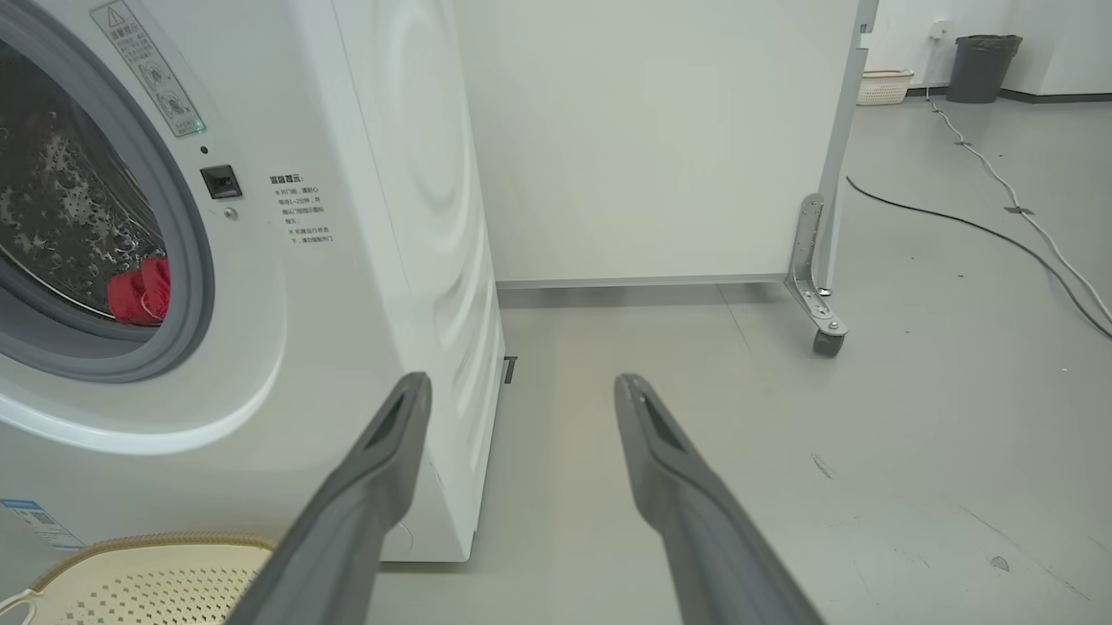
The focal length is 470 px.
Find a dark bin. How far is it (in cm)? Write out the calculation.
Pixel: (983, 51)
Edges: (954, 63), (1006, 73)
Size in pixels = √((1006 − 954)² + (73 − 63)²) = 53 px
Real size ≈ 22.9 cm
Depth = focal length × real size / size in pixels = 470 × 22.9 / 53 = 203.1 cm
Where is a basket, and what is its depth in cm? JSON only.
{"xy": [132, 601], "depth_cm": 48.3}
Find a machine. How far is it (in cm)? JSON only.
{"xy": [209, 142], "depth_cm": 29.0}
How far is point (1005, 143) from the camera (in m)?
1.558
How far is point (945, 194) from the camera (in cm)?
126.0
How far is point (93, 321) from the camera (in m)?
0.468
